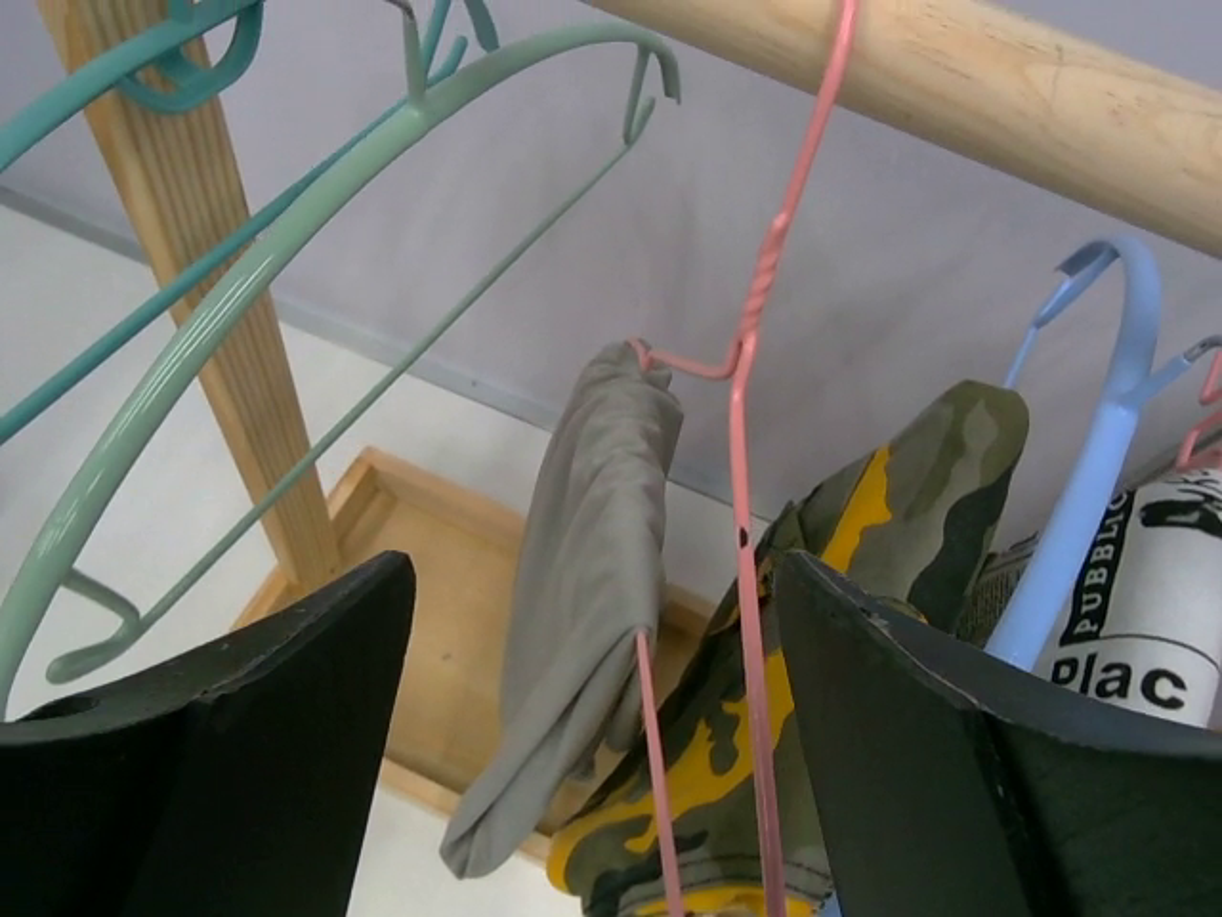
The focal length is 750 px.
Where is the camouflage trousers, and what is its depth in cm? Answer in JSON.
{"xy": [898, 554], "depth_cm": 30.6}
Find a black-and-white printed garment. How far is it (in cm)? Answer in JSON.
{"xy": [1165, 612], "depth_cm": 28.3}
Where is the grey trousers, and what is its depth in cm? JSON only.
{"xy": [583, 612], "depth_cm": 32.7}
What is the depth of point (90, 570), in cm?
61.4
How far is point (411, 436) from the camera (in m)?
0.74
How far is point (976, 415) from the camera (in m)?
0.33
